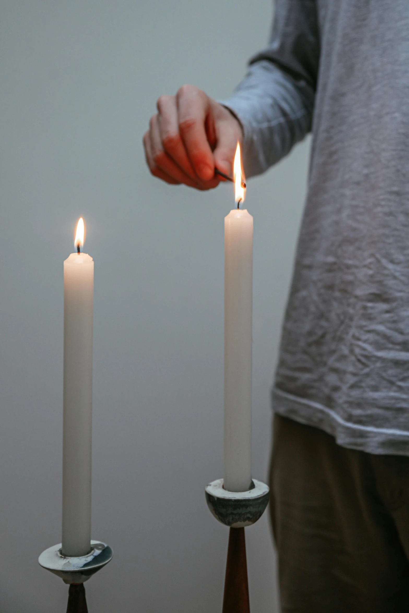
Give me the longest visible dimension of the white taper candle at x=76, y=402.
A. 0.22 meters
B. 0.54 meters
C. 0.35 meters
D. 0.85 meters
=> A.
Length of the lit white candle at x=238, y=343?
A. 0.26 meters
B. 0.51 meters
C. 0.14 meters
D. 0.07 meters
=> A.
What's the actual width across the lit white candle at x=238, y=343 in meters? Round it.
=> 0.02 meters
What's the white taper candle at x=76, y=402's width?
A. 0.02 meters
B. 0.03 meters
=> A.
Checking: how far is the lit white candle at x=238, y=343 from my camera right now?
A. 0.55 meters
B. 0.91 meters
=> A.
